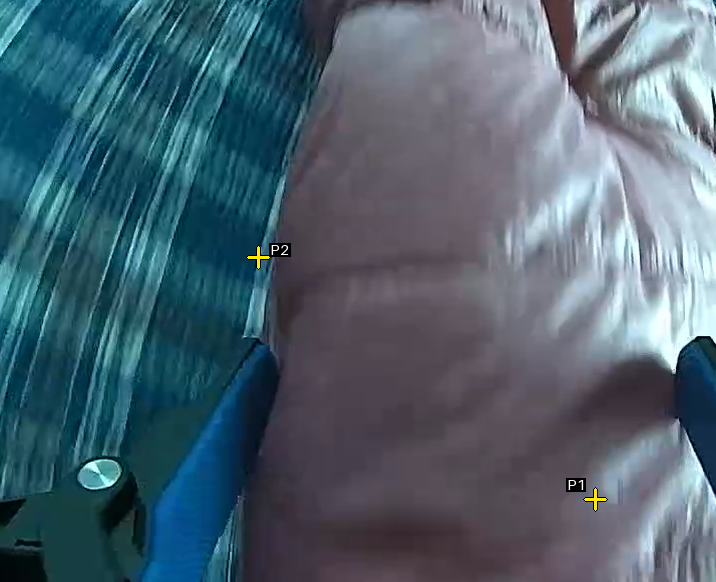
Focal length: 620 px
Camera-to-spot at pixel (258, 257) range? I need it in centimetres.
Close to 16.9 cm.

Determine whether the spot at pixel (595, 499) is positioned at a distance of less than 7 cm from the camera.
nope

